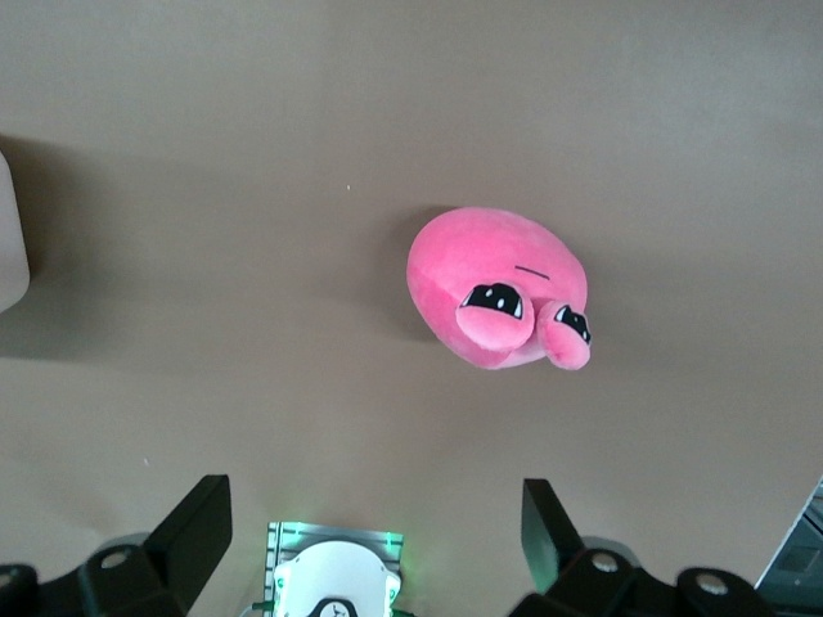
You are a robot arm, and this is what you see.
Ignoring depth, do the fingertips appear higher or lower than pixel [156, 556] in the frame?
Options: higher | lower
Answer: higher
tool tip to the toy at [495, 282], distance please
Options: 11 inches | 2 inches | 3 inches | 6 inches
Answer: 11 inches
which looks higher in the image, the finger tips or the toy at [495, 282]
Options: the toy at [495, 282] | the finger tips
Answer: the toy at [495, 282]
